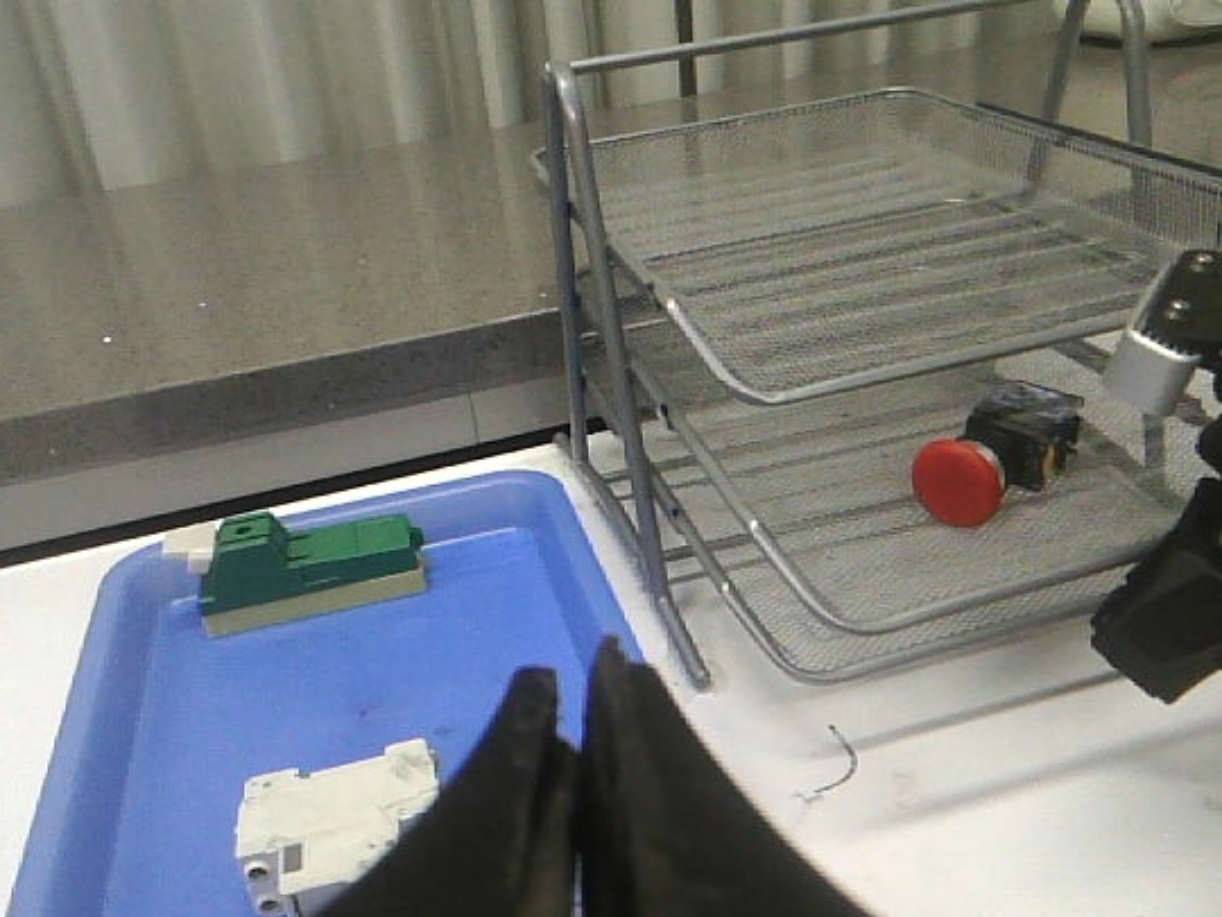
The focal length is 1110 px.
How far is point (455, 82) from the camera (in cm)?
121.5
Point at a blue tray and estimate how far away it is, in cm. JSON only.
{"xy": [127, 906], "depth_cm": 44.0}
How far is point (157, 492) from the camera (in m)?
0.71
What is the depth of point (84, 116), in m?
1.14
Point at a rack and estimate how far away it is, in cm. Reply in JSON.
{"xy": [818, 277], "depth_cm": 53.7}
